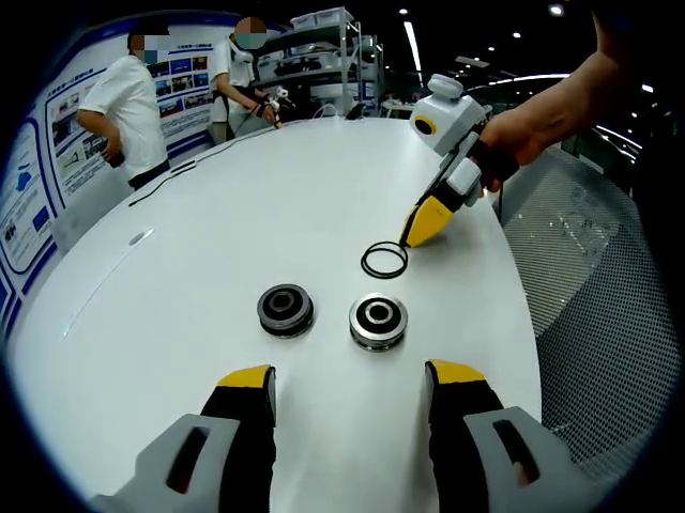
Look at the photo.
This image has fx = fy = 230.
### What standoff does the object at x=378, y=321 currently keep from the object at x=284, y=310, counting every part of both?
28 mm

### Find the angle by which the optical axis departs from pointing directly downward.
50 degrees

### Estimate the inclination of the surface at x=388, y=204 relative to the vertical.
90 degrees

